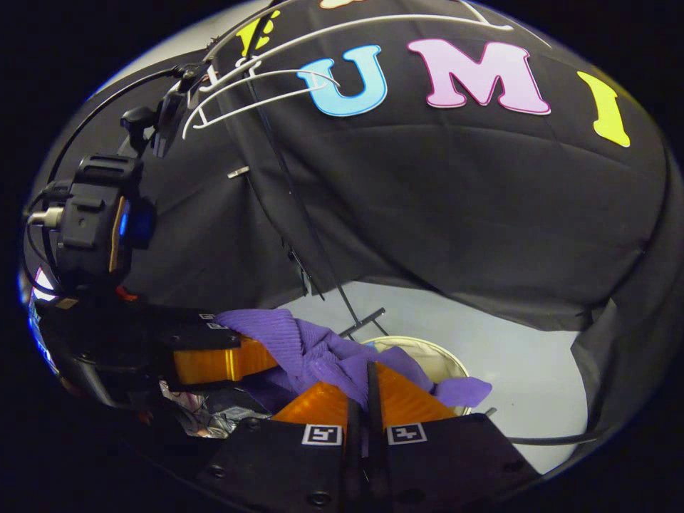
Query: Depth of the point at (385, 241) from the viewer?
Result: It's 97.0cm away.
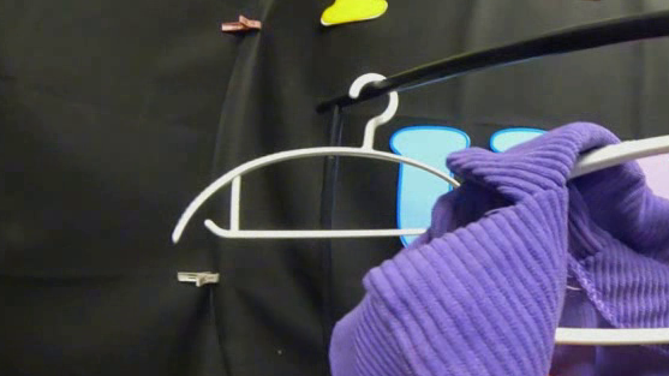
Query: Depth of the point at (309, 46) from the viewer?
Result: It's 90.5cm away.
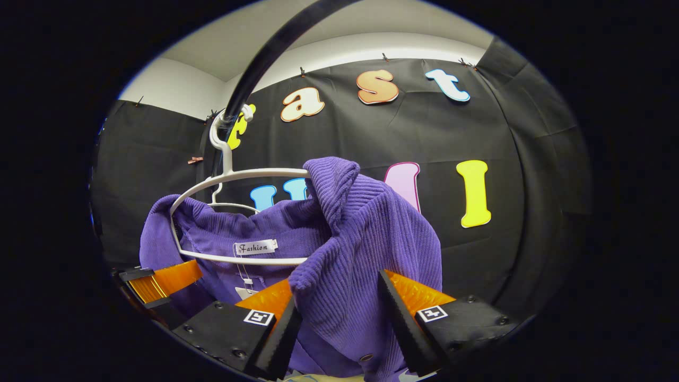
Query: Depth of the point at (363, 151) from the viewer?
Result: It's 61.6cm away.
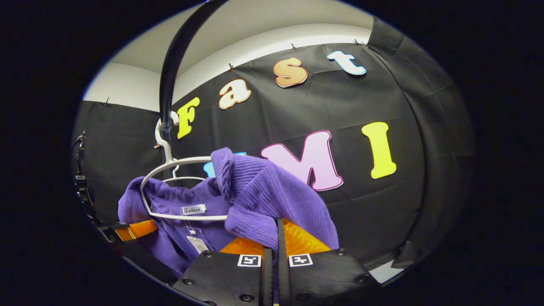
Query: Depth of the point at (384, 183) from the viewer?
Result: It's 44.2cm away.
